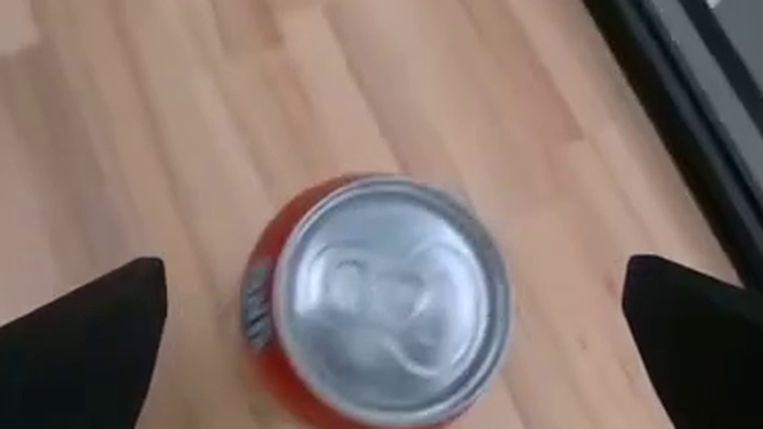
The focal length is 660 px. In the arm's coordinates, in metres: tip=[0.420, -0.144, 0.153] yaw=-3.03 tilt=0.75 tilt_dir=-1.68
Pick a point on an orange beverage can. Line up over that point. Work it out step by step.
Orange beverage can: at (377, 308)
Spot straight below the gripper: (357, 311)
Gap right in the picture ~ 0.004 m
Gap up in the picture ~ 0.001 m
Picture right, in the arm's axes = (cos(yaw), sin(yaw)) = (cos(-3.03), sin(-3.03)) = (-0.994, -0.111)
Picture up, in the arm's axes = (-sin(yaw), cos(yaw)) = (0.111, -0.994)
Move = gap right * picture right + gap up * picture up = 0.004 * (-0.994, -0.111) + 0.001 * (0.111, -0.994) = (-0.004, -0.001) m
New position = tip + move = (0.420, -0.144) + (-0.004, -0.001) = (0.416, -0.145) m
Distance to move = sqrt((-0.004)**2 + (-0.001)**2) = 0.004 m
Lined up before moving (within 0.02 m)? 0.004 < 0.02, so yes
